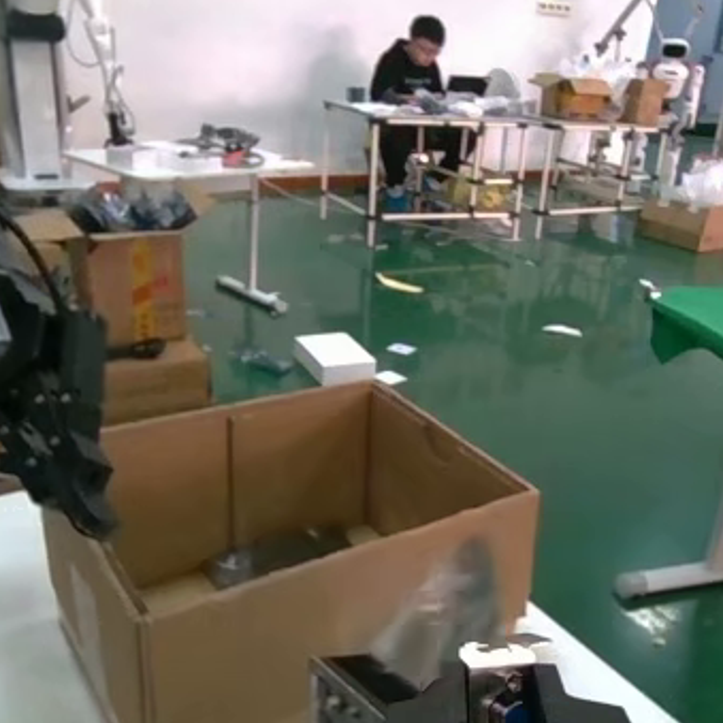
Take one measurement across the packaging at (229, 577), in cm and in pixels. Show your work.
True size ≈ 34.4 cm
Opposite edges: (77, 654), (481, 452)
Apparent size = √((481 - 77)² + (654 - 452)²) = 452 px
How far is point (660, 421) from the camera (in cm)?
281.1
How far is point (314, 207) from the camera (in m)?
5.103
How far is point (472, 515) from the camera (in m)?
0.601
